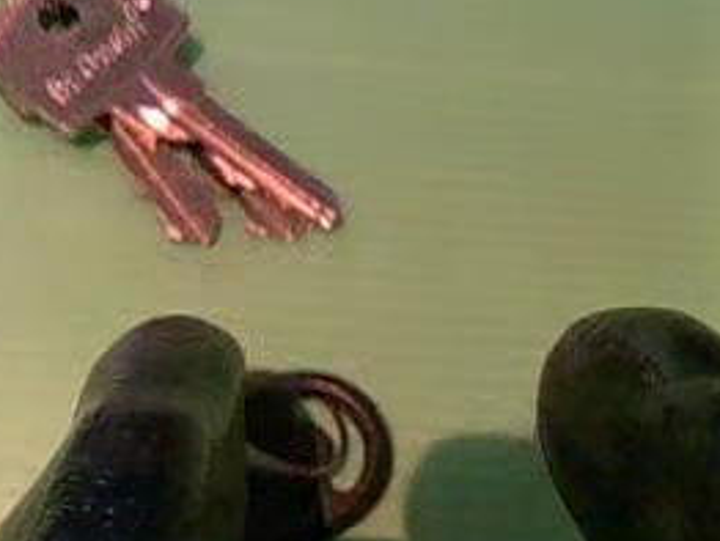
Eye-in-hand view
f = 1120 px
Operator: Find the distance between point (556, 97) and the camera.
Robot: About 6 in.
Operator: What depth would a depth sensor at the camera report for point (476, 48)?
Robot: Looks like 6 in.
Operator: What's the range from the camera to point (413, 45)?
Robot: About 6 in from the camera.
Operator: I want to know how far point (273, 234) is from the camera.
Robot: It's roughly 6 in from the lens.
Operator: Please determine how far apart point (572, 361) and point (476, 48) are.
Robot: Roughly 3 in.
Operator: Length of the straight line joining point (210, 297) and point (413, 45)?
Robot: Around 2 in.
